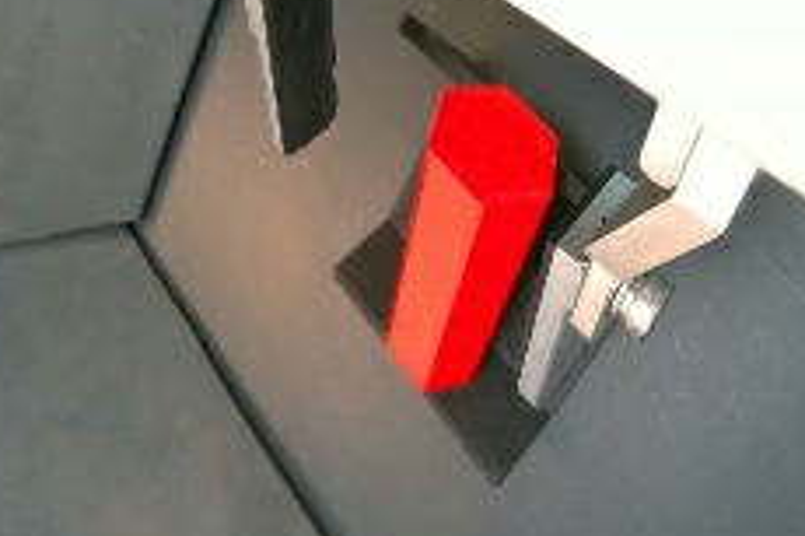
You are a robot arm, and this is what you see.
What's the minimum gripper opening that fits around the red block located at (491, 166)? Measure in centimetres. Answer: 4.5 centimeters.
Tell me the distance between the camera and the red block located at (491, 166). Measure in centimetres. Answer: 19.0 centimeters.
